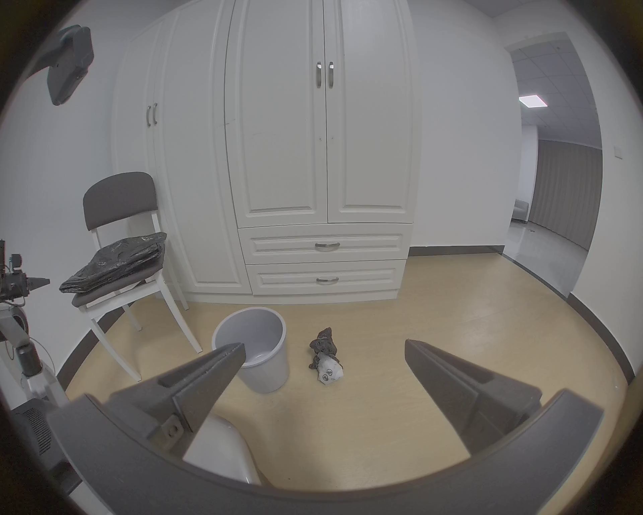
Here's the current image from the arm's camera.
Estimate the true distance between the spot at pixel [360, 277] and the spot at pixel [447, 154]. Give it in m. Around 1.210 meters.
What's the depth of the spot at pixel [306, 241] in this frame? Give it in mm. It's roughly 765 millimeters from the lens.
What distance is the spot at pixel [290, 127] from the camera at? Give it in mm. Roughly 554 millimeters.
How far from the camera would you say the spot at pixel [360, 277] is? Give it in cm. Looks like 86.0 centimeters.
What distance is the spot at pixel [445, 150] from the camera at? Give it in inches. I'd estimate 40.6 inches.
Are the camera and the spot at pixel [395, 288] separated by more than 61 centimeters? Yep
